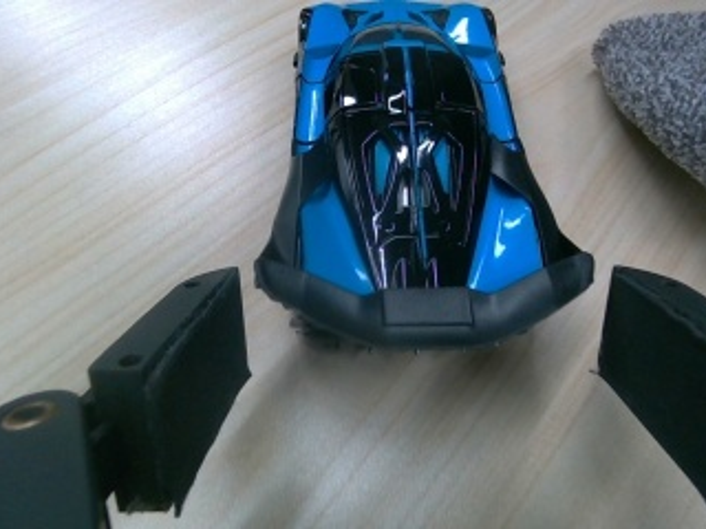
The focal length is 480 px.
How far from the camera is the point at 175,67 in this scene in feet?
0.623

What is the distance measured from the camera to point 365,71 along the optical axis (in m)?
0.131

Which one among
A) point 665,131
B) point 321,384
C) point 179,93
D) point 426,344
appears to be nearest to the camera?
point 426,344

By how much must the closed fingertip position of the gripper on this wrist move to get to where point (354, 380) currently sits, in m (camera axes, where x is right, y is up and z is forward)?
(-0.015, -0.021, 0.005)

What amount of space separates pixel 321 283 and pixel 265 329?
3.7 cm

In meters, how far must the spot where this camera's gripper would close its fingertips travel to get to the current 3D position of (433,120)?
0.045

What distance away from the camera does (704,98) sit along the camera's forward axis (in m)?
0.135

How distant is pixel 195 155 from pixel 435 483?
12.5 centimetres

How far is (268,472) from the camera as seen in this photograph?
0.108 meters

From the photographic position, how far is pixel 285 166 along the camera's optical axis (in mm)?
158

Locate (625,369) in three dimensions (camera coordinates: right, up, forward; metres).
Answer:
(0.046, -0.018, 0.079)

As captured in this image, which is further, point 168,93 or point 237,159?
point 168,93

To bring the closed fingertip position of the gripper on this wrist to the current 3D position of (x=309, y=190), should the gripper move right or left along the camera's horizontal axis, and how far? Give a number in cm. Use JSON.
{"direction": "left", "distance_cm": 2.5}

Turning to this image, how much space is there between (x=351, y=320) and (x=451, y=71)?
0.079 metres

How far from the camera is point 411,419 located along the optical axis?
0.112 m

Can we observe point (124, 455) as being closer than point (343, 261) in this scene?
Yes

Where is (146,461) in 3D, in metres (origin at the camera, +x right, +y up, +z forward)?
(-0.028, -0.026, 0.065)

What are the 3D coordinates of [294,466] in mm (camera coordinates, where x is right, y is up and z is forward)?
(-13, -45, 108)

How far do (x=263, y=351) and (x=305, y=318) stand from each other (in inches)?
1.35

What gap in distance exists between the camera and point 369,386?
11.7cm

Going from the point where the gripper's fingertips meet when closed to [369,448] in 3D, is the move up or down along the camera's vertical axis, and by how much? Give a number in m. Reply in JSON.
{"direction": "down", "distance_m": 0.035}

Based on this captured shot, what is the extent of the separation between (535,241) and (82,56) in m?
0.191

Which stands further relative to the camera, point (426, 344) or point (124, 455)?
point (426, 344)

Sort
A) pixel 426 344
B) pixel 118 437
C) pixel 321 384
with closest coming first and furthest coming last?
pixel 118 437
pixel 426 344
pixel 321 384

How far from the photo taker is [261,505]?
4.09 inches

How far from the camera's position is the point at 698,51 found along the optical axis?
15.0cm

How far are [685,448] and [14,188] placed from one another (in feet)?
0.618
